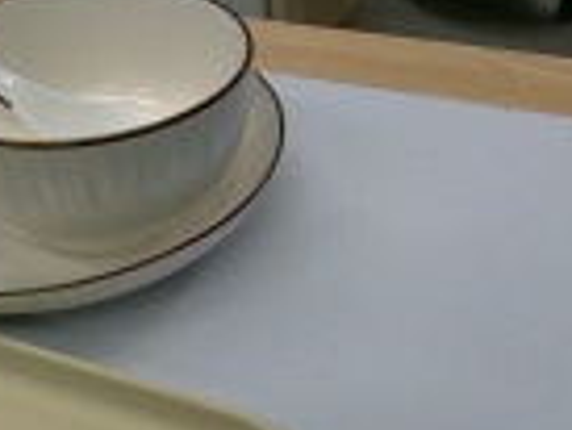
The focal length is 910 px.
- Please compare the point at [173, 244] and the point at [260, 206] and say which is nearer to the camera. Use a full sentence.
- Looking at the point at [173, 244] and the point at [260, 206], the camera sits closer to the point at [173, 244].
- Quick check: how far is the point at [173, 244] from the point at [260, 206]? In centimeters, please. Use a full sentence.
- Taking depth into account, the point at [173, 244] and the point at [260, 206] are 6.3cm apart.
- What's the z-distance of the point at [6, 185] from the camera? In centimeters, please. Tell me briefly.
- The point at [6, 185] appears at a camera distance of 27.1cm.
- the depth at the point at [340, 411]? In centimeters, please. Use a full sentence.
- The point at [340, 411] has a depth from the camera of 26.6cm.
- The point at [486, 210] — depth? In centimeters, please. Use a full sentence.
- In this image, the depth of the point at [486, 210] is roughly 34.5cm.
